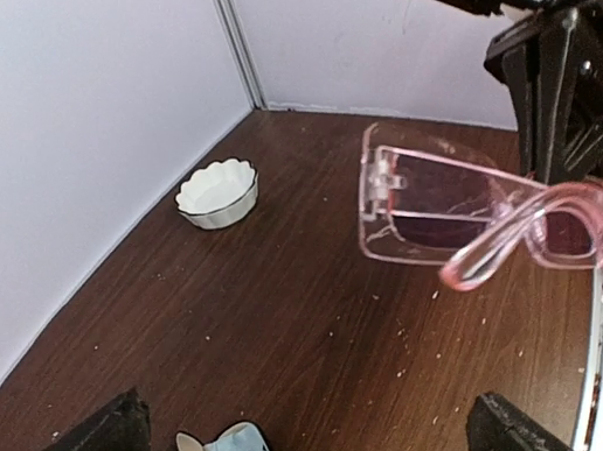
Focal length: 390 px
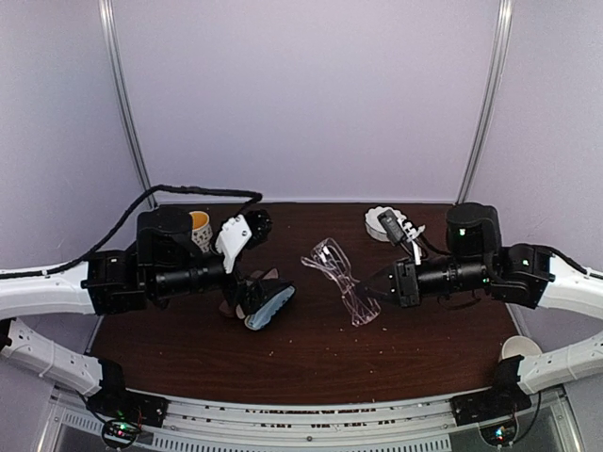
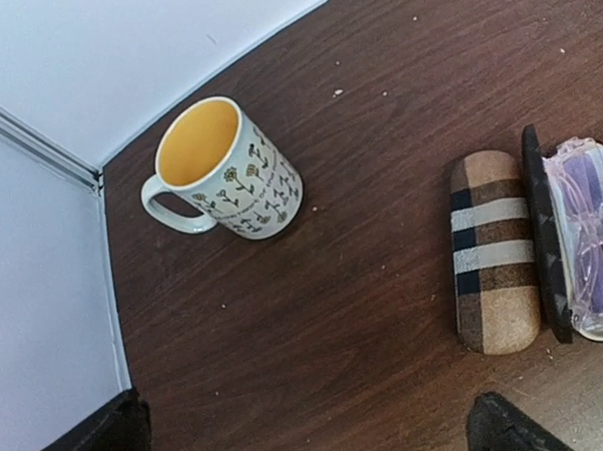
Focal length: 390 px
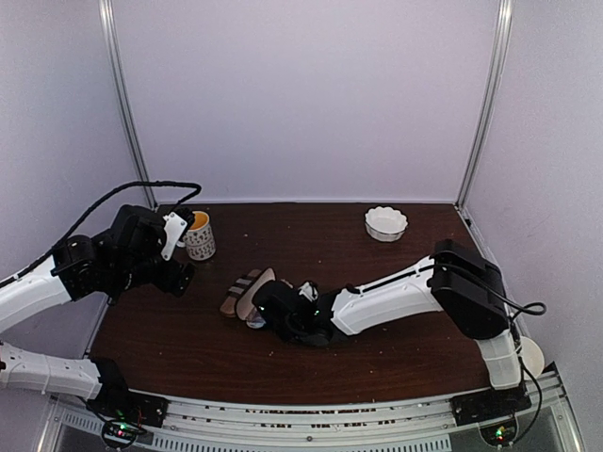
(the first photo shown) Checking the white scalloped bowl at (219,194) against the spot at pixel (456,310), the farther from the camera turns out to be the white scalloped bowl at (219,194).
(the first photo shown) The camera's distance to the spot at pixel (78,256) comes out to 61cm.
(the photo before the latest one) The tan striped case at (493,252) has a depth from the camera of 25cm.
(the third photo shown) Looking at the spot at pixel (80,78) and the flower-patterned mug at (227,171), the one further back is the spot at pixel (80,78).
